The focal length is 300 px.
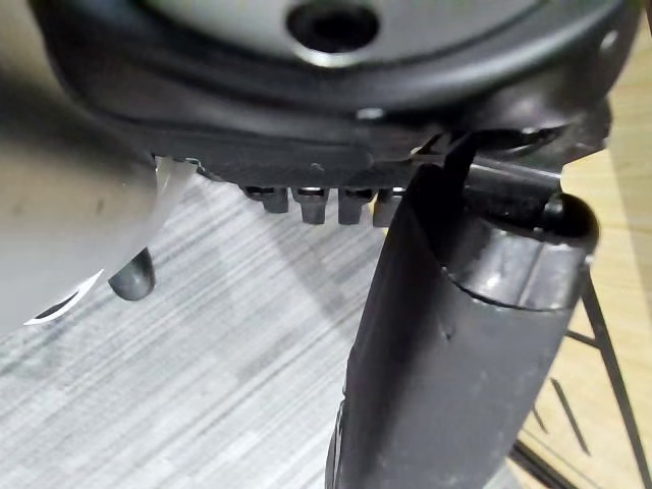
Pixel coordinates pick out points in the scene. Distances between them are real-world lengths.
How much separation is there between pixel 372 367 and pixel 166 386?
722 mm

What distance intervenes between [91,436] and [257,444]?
0.34 meters

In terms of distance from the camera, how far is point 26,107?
79 mm

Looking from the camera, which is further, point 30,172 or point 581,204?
point 30,172

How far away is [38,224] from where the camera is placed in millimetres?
92

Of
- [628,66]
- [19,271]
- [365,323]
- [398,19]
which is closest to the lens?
[398,19]

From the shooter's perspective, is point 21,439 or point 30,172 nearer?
point 30,172

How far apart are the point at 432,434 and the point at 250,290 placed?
61.9 cm

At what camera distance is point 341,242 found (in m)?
0.67

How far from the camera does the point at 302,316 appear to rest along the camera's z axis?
69.0cm

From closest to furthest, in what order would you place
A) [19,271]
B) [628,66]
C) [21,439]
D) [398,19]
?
1. [398,19]
2. [19,271]
3. [628,66]
4. [21,439]

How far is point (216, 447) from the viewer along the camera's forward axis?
0.71 m

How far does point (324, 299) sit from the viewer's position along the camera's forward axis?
0.69 meters

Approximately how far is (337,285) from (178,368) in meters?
0.37

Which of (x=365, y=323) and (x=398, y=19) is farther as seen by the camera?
(x=365, y=323)

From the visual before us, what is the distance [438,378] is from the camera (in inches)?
2.15

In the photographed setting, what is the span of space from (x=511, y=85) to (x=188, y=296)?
661mm

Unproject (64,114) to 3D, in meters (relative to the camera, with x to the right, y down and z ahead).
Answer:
(-0.082, -0.044, 0.091)

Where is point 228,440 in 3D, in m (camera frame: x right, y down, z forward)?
(-0.256, 0.417, 0.712)

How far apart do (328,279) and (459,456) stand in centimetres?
62.7

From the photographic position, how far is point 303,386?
734 mm

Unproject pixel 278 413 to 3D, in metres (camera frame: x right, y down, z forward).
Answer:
(-0.144, 0.364, 0.732)

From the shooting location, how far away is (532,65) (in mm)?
40
